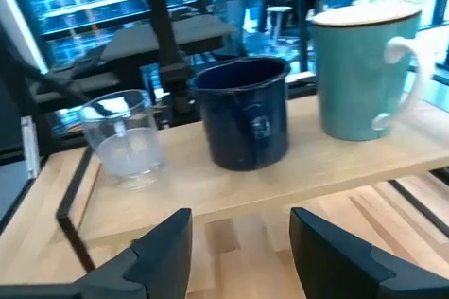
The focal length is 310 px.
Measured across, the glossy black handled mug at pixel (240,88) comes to 8.2 cm.
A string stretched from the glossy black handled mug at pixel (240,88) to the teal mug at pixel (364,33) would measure 11.4 cm.
